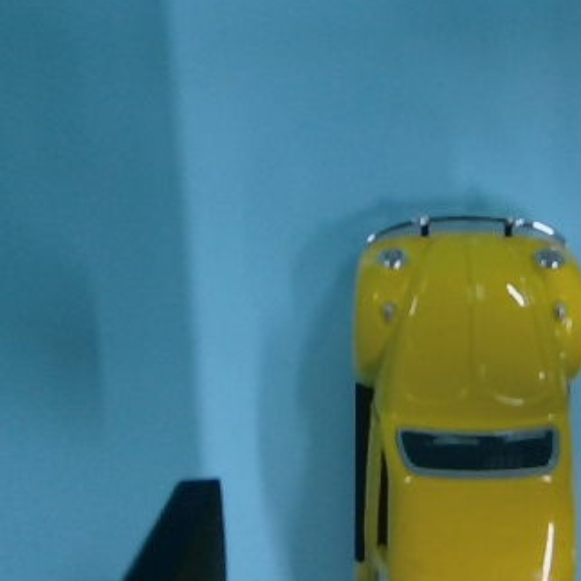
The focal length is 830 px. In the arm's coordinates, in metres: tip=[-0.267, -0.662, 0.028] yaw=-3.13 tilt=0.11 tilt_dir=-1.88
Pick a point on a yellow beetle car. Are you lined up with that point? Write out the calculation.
Yellow beetle car: at (470, 340)
Spot straight below the gripper: (471, 498)
Offset right in the picture ≈ -0.001 m
Offset up in the picture ≈ 0.032 m
Picture right, in the arm's axes = (cos(yaw), sin(yaw)) = (cos(-3.13), sin(-3.13)) = (-1.000, -0.012)
Picture up, in the arm's axes = (-sin(yaw), cos(yaw)) = (0.012, -1.000)
Move = offset right × picture right + offset up × picture up = -0.001 × (-1.000, -0.012) + 0.032 × (0.012, -1.000) = (0.001, -0.032) m
Goal = tip + move = (-0.267, -0.662) + (0.001, -0.032) = (-0.266, -0.694) m
Distance to move = √(0.001² + (-0.032)²) = 0.032 m
Lined up (within 0.02 m)? 0.032 ≥ 0.02, so no
